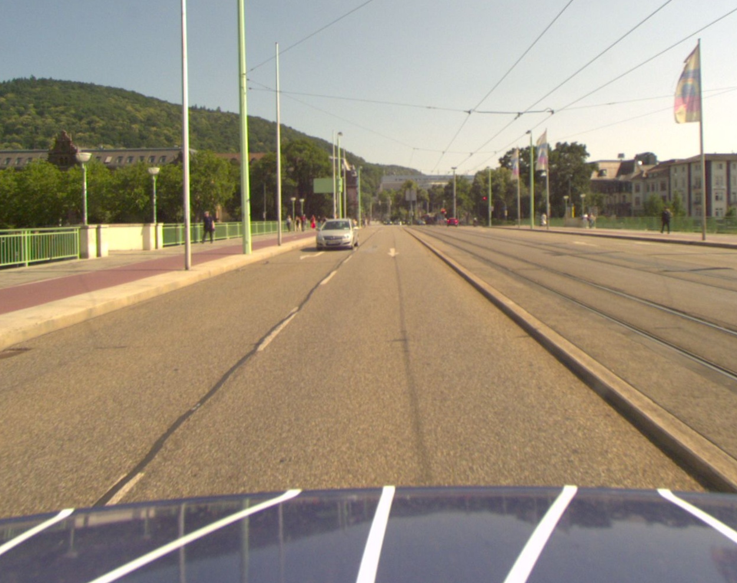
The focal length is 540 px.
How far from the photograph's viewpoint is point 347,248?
2665 centimetres

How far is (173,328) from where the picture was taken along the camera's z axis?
872 cm

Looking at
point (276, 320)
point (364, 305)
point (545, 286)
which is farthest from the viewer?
point (545, 286)

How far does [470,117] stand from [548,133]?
34.9 m

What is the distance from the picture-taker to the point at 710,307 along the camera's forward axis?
8.52 m

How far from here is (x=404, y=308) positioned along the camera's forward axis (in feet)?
31.6

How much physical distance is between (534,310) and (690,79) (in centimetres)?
2318

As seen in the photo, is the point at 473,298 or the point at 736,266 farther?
the point at 736,266

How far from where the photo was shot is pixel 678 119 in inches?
977

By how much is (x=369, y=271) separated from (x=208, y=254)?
27.5 ft

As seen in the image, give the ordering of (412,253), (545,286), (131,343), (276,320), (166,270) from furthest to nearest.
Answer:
(412,253)
(166,270)
(545,286)
(276,320)
(131,343)

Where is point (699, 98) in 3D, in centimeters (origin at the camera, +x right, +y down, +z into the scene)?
(1618, -938, 2457)

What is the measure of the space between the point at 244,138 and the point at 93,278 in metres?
8.39

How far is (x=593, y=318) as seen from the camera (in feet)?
26.4

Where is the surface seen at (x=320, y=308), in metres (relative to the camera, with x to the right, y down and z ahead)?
(-0.86, 0.26, 9.90)

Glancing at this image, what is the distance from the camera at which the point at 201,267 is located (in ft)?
53.0

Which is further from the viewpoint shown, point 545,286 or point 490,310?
point 545,286

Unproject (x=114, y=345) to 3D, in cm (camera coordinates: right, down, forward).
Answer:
(-348, 70, 768)

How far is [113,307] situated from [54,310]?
0.88m

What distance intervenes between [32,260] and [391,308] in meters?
11.6

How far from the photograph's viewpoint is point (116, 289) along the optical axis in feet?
39.0

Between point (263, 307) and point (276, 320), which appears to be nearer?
point (276, 320)

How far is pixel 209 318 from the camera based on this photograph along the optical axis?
940 cm
